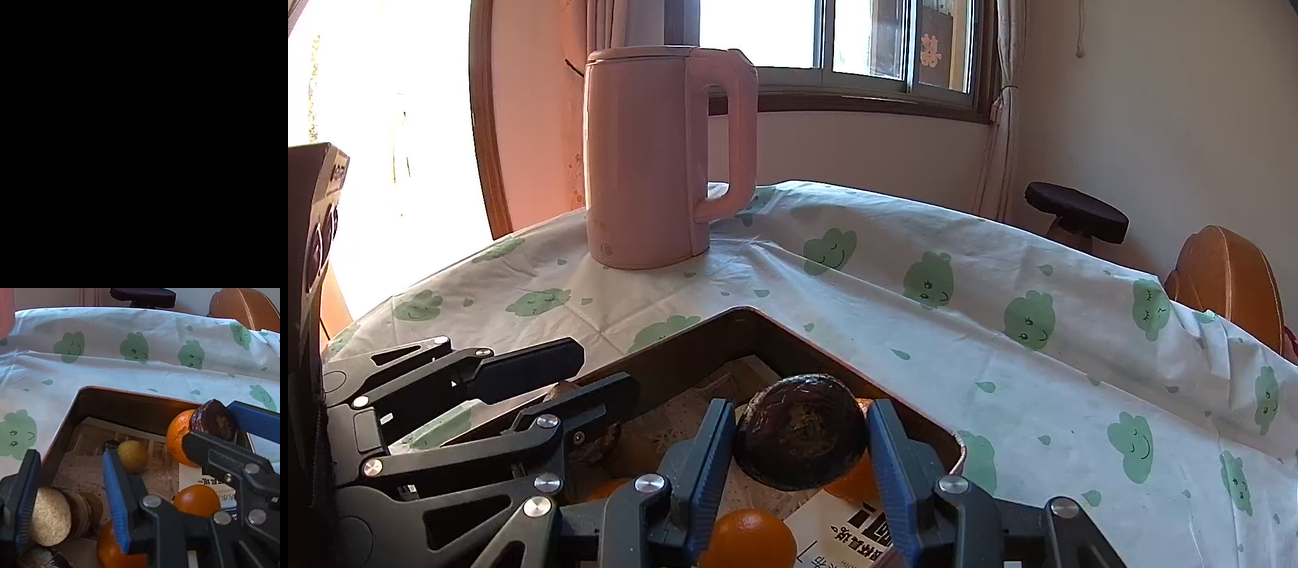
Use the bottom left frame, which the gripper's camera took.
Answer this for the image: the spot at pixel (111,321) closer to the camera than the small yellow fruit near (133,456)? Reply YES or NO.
NO
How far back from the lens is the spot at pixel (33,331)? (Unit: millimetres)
308 mm
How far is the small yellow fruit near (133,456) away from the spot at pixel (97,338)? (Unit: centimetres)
22.3 cm
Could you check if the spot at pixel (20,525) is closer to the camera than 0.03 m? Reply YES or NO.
NO
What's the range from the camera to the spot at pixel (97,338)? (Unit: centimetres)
33.3 cm
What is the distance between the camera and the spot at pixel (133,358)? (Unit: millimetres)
338 mm
